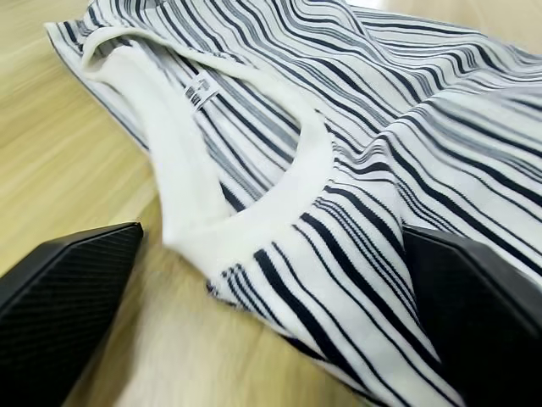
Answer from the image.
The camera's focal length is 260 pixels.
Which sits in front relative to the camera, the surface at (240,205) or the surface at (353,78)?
The surface at (240,205)
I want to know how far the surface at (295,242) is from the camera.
80 millimeters
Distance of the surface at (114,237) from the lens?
77 millimeters
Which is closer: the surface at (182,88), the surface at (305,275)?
The surface at (305,275)
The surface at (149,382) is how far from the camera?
76 millimeters
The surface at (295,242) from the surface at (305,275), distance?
10 millimeters
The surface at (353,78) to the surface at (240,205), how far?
92 millimeters
